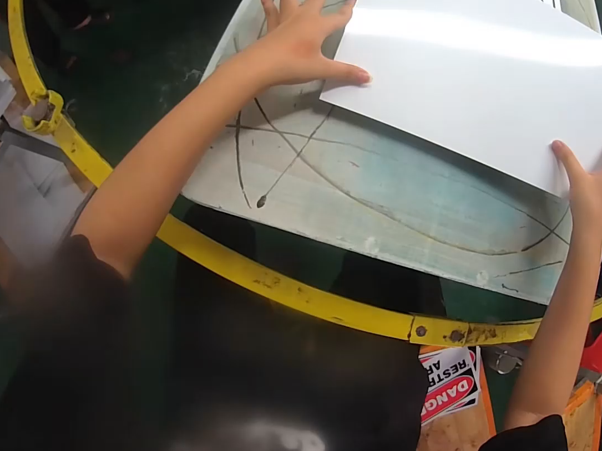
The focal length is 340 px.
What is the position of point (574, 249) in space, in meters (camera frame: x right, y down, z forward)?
(0.287, 0.030, 0.274)

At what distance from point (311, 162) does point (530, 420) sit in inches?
14.47

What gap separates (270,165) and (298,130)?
47 millimetres

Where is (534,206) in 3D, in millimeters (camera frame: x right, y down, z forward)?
(294, -21, 357)

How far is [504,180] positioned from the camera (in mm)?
356

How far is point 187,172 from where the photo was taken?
0.270m

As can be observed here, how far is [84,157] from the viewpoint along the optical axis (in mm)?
468

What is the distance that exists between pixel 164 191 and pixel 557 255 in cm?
46.1

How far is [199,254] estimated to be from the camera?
0.471m

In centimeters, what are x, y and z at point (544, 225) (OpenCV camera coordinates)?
(31.1, 0.4, 35.5)

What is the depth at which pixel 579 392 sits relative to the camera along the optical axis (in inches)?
18.11

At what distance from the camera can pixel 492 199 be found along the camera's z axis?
1.165 ft

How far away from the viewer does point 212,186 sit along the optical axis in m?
0.337

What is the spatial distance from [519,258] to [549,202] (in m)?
0.089

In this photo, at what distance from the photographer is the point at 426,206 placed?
13.88 inches

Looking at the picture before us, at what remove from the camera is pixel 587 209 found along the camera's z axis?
0.833 ft
